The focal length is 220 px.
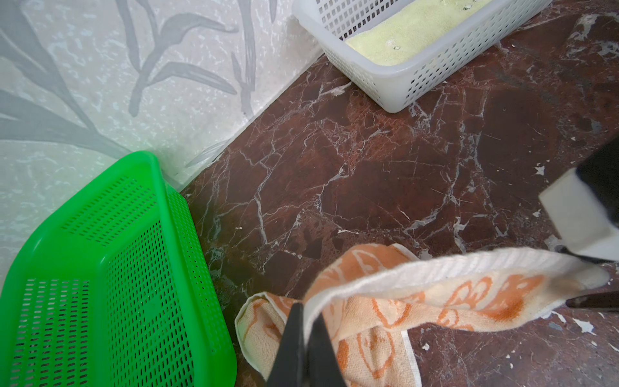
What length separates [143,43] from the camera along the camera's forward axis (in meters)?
0.305

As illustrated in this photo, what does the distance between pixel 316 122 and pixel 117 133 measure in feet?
1.036

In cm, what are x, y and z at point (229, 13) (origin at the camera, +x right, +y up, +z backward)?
(-12.8, 26.8, -34.9)

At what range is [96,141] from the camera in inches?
12.99

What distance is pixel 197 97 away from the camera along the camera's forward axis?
0.385m

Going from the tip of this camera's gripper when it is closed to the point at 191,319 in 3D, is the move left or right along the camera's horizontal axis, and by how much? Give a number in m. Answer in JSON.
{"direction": "left", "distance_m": 0.103}

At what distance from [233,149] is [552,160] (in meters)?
0.453

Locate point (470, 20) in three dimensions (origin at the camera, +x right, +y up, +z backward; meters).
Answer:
(0.165, 0.164, -0.222)

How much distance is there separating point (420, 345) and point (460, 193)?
16.1 cm

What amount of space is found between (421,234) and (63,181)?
1.685 ft

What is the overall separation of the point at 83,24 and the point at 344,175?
1.215 ft

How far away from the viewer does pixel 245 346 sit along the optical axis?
0.212 metres

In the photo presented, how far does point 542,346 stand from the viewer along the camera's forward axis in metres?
0.186

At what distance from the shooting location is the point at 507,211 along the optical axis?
234 mm

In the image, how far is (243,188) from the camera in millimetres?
369

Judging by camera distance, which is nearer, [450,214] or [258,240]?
[450,214]

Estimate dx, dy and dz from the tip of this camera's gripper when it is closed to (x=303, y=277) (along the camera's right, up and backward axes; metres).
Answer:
(-0.006, -0.050, -0.182)

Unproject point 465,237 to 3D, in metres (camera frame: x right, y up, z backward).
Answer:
(0.171, -0.046, -0.237)

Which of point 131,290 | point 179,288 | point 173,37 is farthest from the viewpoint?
point 131,290

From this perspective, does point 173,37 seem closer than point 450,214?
No

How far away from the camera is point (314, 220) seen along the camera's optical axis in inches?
11.96

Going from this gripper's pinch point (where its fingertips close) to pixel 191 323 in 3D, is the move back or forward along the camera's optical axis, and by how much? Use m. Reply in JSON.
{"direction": "forward", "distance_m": 0.098}

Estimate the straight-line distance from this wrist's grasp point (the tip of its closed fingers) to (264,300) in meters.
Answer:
0.160

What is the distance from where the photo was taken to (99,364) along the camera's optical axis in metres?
0.307

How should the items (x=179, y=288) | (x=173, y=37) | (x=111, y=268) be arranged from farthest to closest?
(x=111, y=268)
(x=173, y=37)
(x=179, y=288)

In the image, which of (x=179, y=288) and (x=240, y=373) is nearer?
(x=179, y=288)

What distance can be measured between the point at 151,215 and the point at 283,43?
1.300 feet
